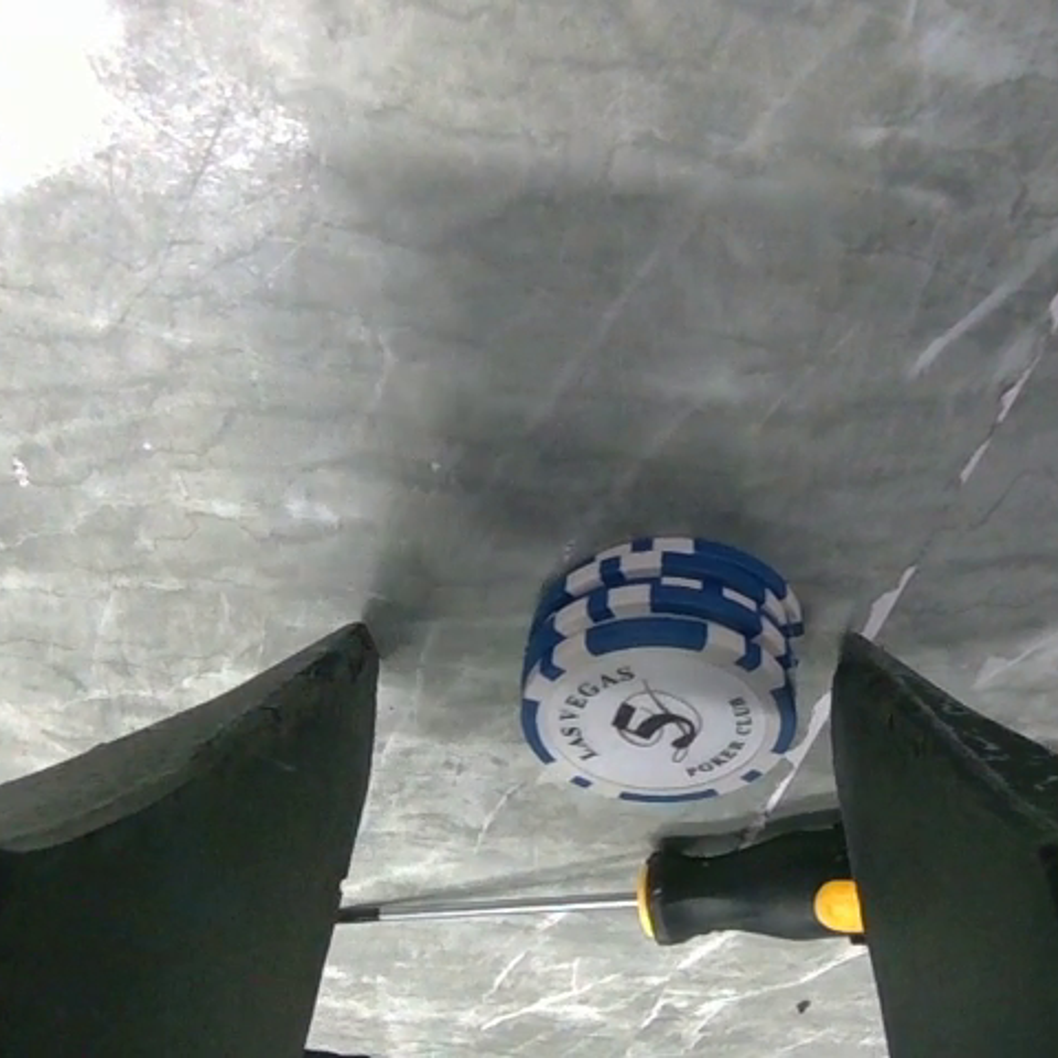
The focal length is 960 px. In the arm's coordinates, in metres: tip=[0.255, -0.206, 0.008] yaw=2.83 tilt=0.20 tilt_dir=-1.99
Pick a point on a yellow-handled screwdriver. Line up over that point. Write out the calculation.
Yellow-handled screwdriver: pixel (772, 887)
Where the gripper would land: (604, 646)
Offset right in the image ≈ 0.030 m
Offset up in the image ≈ -0.051 m
Image right, in the arm's axes = (cos(yaw), sin(yaw)) = (cos(2.83), sin(2.83)) = (-0.952, 0.307)
Image up, in the arm's axes = (-sin(yaw), cos(yaw)) = (-0.307, -0.952)
Move = offset right · image right + offset up · image up = 0.030 · (-0.952, 0.307) + (-0.051) · (-0.307, -0.952) = (-0.013, 0.058) m
New position = tip + move = (0.255, -0.206) + (-0.013, 0.058) = (0.242, -0.148) m
Distance to move = √((-0.013)² + 0.058²) = 0.059 m
Lined up before the move (within 0.02 m)? 0.059 ≥ 0.02, so no
